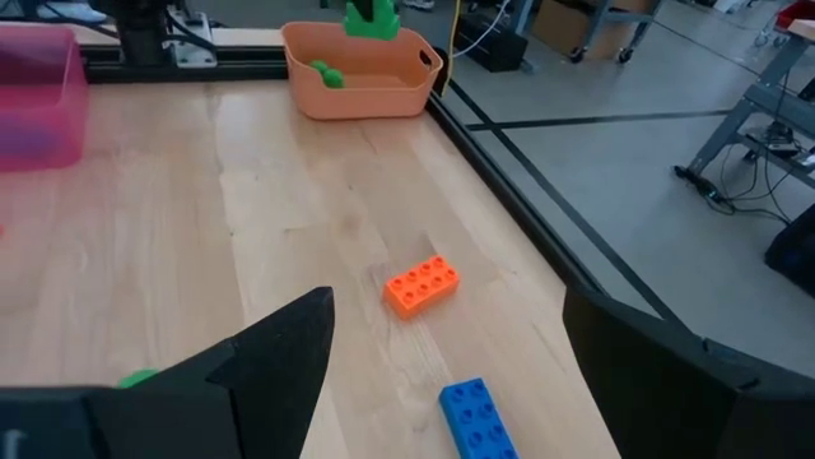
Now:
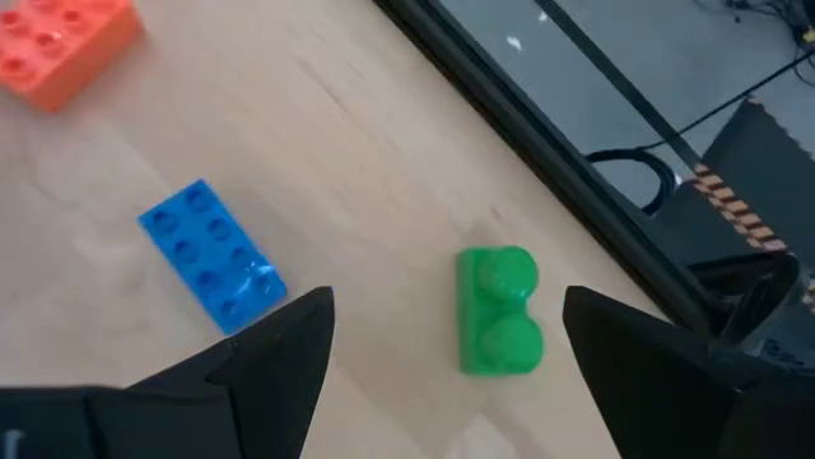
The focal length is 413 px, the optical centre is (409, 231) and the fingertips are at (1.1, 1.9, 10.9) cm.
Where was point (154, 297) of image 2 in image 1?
[431, 440]
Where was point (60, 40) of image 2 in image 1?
[428, 288]
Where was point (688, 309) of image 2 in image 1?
out of view
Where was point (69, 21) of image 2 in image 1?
[435, 280]
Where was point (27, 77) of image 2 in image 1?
[410, 301]
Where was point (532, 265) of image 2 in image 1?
out of view
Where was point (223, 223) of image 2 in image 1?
[490, 408]
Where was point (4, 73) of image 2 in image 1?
[403, 297]
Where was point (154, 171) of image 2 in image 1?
[446, 365]
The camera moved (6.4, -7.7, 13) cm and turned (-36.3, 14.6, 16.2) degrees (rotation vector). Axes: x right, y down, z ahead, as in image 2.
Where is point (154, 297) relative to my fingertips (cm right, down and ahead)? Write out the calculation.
Match in image 1: (431, 440)
Lens distortion: small
With the camera's turn undone = (431, 440) rotated by (36.3, -14.6, -16.2) degrees = (342, 166)
Disparity in x = 342 - 154 = 188 px
Pixels from centre = 342 - 409 = -67 px
Depth = (focal length * move right - pixels from centre * move ahead) / disparity = (413 * 6.4 - (-67) * 13) / 188 = (2643.2 - (-871)) / 188 = 3514.2 / 188 = 18.7 cm
Right of the camera ~ -11.7 cm
Down from the camera ~ 3.0 cm
From the fingertips = (right, down, depth) - fingertips = (-11.7, 3.0, 18.7) - (1.1, 1.9, 10.9) = (-12.8, 1.1, 7.8) cm
Would the fingertips close on that exact spot? no
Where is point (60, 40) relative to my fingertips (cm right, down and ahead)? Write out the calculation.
Match in image 1: (428, 288)
Lens distortion: small
With the camera's turn undone = (428, 288) rotated by (36.3, -14.6, -16.2) degrees = (290, 16)
Disparity in x = 290 - 60 = 230 px
Pixels from centre = 290 - 409 = -119 px
Depth = (focal length * move right - pixels from centre * move ahead) / disparity = (413 * 6.4 - (-119) * 13) / 230 = (2643.2 - (-1547)) / 230 = 4190.2 / 230 = 18.2 cm
Right of the camera ~ -15.6 cm
Down from the camera ~ -8.5 cm
From the fingertips = (right, down, depth) - fingertips = (-15.6, -8.5, 18.2) - (1.1, 1.9, 10.9) = (-16.7, -10.4, 7.3) cm
Would the fingertips close on that exact spot? no
